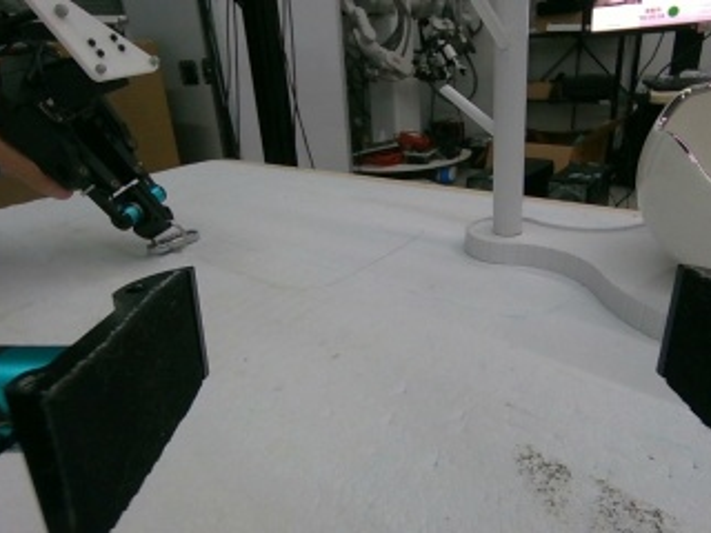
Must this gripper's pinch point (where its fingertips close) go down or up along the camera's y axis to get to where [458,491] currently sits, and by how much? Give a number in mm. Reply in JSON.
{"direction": "down", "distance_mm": 68}

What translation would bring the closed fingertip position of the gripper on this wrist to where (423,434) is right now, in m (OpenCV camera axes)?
(0.011, 0.057, 0.071)

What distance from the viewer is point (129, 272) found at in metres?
0.359

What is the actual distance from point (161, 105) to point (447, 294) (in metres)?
2.014

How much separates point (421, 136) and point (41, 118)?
2.786m

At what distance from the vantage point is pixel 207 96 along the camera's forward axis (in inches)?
87.05

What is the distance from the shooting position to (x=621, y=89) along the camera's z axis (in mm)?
2486

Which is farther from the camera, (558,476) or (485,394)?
(485,394)

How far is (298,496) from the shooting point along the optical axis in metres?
0.162

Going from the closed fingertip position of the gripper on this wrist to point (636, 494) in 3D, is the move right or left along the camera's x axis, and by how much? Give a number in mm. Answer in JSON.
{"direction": "right", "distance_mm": 75}

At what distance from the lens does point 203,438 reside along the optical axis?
0.632 ft

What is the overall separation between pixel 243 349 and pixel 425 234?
0.601ft

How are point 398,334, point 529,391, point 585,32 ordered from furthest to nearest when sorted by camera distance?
point 585,32
point 398,334
point 529,391

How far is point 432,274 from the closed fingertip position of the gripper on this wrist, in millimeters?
200

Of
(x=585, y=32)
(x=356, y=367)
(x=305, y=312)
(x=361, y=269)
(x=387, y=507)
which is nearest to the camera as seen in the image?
(x=387, y=507)

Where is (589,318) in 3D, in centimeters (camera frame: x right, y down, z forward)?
(12.2, 2.7, 24.4)

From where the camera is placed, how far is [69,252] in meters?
0.413

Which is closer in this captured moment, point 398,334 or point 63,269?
point 398,334

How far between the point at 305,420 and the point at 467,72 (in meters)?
3.171

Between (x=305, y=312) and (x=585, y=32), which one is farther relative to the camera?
(x=585, y=32)

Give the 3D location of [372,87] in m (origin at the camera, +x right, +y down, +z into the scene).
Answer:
(0.106, -1.098, 2.958)

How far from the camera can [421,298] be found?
28.1 centimetres

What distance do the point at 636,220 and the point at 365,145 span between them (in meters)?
2.767

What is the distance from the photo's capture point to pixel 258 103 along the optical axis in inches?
60.71

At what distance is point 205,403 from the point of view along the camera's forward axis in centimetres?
21.2

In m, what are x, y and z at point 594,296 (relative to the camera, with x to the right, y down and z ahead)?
(0.134, 0.017, 0.264)

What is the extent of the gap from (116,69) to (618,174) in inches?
104.44
